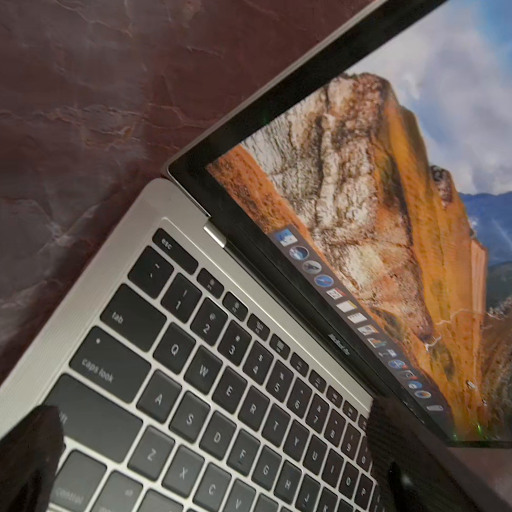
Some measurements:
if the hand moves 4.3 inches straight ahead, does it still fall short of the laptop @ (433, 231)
no
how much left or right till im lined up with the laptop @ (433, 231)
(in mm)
Approximately 92 millimetres right.
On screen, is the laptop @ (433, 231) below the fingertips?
No.
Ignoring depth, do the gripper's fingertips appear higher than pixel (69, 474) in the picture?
Yes.
